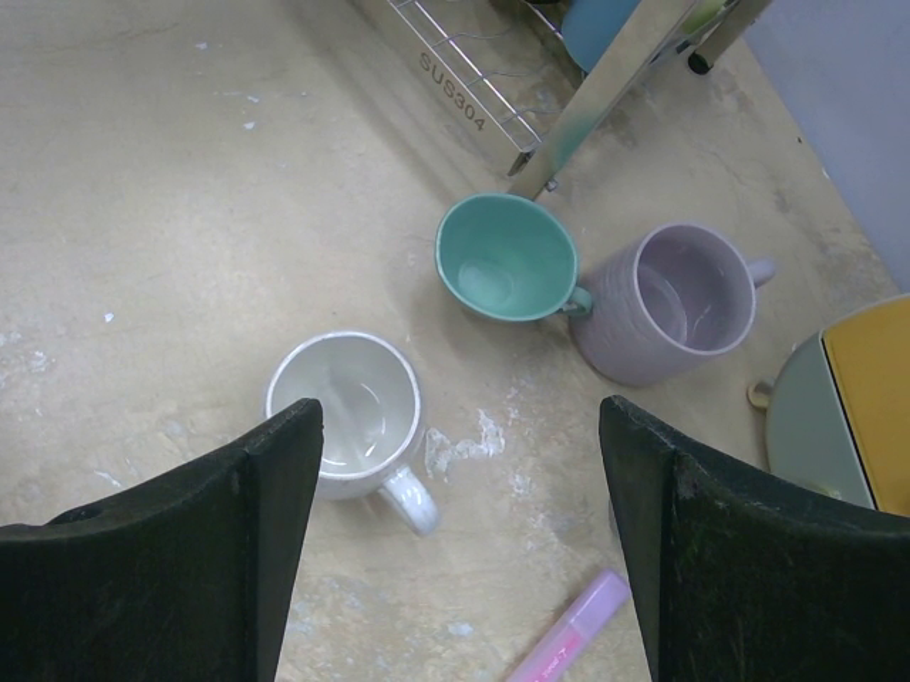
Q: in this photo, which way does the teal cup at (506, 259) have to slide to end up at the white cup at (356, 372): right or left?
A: left
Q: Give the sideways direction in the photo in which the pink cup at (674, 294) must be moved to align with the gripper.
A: left
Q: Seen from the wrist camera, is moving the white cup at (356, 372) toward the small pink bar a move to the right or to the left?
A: right
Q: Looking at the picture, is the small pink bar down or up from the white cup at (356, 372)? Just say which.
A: down
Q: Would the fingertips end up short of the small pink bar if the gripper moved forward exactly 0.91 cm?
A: yes
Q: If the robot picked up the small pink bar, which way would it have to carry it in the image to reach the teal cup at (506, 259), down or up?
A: up
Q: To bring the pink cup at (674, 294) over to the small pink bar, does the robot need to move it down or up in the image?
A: down
